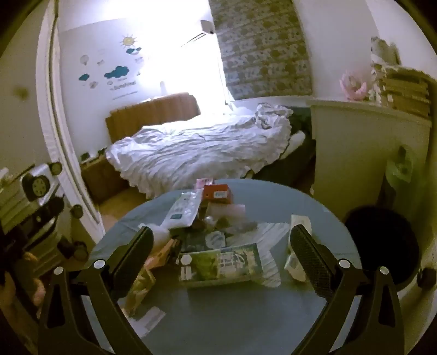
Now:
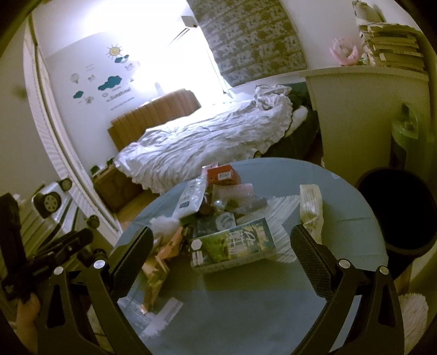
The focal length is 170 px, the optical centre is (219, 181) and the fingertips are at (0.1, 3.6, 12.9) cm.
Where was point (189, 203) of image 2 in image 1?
[182, 216]
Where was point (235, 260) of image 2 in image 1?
[223, 279]
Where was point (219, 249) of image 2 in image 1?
[208, 267]
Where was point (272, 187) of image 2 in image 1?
[264, 212]
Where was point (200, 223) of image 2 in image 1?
[190, 237]
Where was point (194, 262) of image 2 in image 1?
[182, 276]
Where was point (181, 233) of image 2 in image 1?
[171, 245]
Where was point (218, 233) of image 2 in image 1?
[209, 251]
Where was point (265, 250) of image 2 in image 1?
[252, 273]
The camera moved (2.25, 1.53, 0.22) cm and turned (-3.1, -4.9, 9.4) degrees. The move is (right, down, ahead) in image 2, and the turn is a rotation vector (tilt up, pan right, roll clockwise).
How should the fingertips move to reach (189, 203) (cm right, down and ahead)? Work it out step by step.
Match in image 1: (182, 216)
Lens distortion: too large to triangulate
Depth by eye ~ 31.2 cm
Right of the camera = (x - centre x) * depth / focal length = (189 - 219) * 31.2 / 170 = -5.5 cm
Down from the camera = (y - centre y) * depth / focal length = (203 - 181) * 31.2 / 170 = 4.0 cm
Offset = (right, down, depth) - fingertips = (-5.5, 4.0, 31.2) - (0.1, 3.6, 12.9) = (-5.6, 0.4, 18.3) cm
Between the fingers? no
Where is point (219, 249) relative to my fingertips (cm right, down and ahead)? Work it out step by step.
Match in image 1: (208, 267)
Lens distortion: small
With the camera's turn undone = (208, 267) rotated by (3.1, 4.9, -9.4) degrees = (236, 255)
Disparity in x = 236 - 219 = 17 px
Pixels from centre = 236 - 219 = 17 px
Depth = (focal length * move right - pixels from centre * move ahead) / disparity = (170 * 2.25 - 17 * 0.22) / 17 = (382.5 - 3.74) / 17 = 378.76 / 17 = 22.3 cm
Right of the camera ~ 0.0 cm
Down from the camera ~ 9.4 cm
Offset = (right, down, depth) - fingertips = (0.0, 9.4, 22.3) - (0.1, 3.6, 12.9) = (-0.1, 5.8, 9.4) cm
Between the fingers? no
